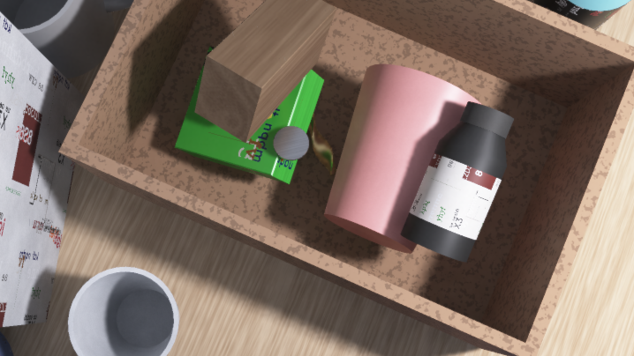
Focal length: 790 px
What's the as-the-crow-flies distance from the block at (263, 60) to the point at (118, 337)?
A. 163mm B. 233mm
Answer: B
How far does the point at (411, 55) lie from the point of view of this shot?
A. 2338mm B. 596mm C. 1181mm
Answer: B
How far is the cup at (123, 322) located from the point at (285, 84)?
A. 214mm B. 100mm C. 47mm
Answer: A
The block at (263, 60) or the cup at (123, 322), which one's closer?
A. the block B. the cup
Answer: A
Are the camera and the point at (563, 80) separated by more than 200mm?
A. No B. Yes
Answer: B
Does the point at (285, 84) fall at a range of less than 1100mm from the camera?
A. No B. Yes
Answer: B
How far is the point at (151, 330) from where the picture was taken?
A. 816mm B. 557mm
Answer: B
